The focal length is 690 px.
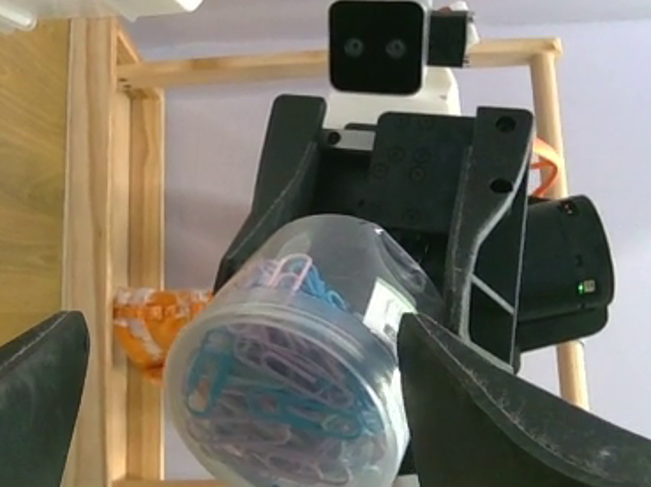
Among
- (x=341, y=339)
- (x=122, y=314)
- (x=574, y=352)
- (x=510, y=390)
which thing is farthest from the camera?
(x=574, y=352)

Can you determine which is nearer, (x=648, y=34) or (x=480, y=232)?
(x=480, y=232)

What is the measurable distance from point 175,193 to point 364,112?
0.741 meters

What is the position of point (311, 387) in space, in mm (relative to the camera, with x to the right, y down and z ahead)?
(-3, 31, 151)

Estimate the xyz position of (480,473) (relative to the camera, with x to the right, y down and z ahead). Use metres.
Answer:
(0.021, 0.031, 0.095)

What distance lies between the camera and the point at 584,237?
13.07 inches

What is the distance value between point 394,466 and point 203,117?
914 millimetres

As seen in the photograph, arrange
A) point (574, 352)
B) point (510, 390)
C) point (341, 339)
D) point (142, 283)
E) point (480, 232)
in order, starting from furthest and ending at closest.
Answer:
point (142, 283), point (574, 352), point (480, 232), point (341, 339), point (510, 390)

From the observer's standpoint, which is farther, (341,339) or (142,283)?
(142,283)

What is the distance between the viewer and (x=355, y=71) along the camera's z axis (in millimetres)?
306

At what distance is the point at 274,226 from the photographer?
0.730 feet

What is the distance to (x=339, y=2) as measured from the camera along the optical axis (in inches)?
11.45

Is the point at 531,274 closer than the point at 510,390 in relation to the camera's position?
No

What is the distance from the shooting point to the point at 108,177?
0.748m

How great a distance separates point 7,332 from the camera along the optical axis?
0.599 m

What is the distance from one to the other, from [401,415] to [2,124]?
0.563 meters

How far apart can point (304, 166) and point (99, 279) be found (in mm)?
532

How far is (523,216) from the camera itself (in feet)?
0.854

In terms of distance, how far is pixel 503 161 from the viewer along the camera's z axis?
0.252 m

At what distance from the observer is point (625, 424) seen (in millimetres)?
967

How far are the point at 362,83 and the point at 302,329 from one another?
185mm

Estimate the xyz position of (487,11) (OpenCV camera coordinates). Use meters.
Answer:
(0.220, -0.317, 0.957)

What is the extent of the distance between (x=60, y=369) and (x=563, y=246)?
0.261 m
